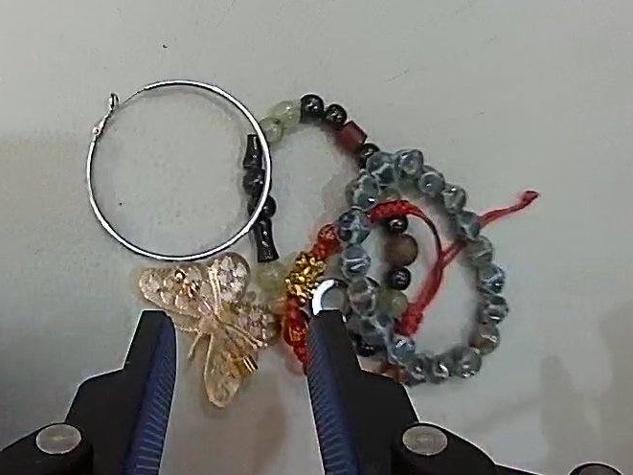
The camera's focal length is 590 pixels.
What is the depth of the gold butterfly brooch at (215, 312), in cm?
16.1
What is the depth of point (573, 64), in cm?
19.7
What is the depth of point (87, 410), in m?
0.09
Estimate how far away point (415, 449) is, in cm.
7.4
